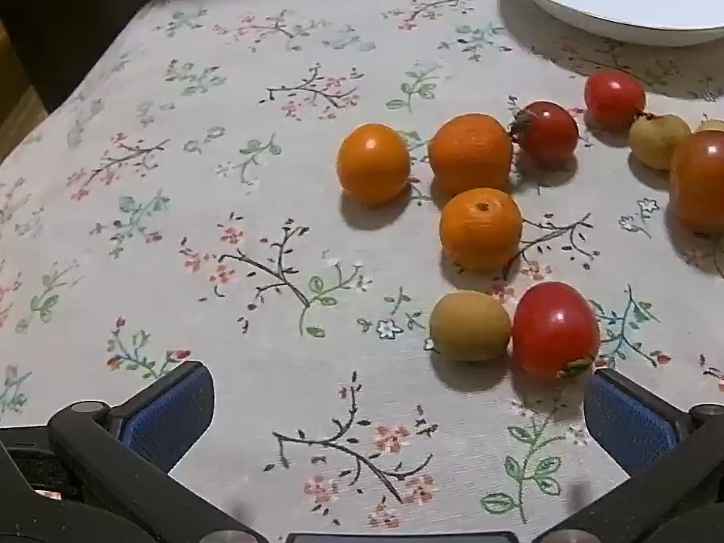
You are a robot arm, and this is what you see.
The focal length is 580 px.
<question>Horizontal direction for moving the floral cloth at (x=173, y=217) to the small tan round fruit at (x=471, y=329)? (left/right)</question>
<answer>Right</answer>
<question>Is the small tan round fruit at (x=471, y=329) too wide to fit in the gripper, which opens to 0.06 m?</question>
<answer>No</answer>
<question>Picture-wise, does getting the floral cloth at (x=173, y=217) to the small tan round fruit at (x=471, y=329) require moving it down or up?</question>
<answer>Down</answer>
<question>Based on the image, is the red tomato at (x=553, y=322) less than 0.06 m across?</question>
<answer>Yes</answer>
